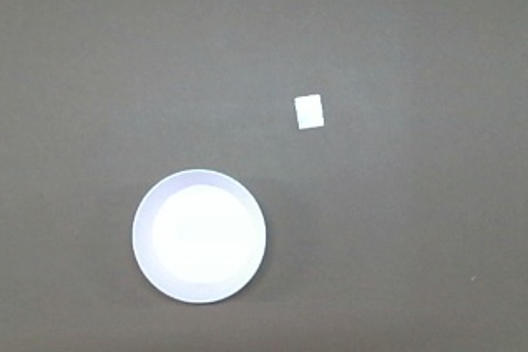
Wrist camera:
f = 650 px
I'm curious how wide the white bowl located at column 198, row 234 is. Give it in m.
Around 0.12 metres
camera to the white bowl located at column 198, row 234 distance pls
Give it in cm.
Around 61 centimetres
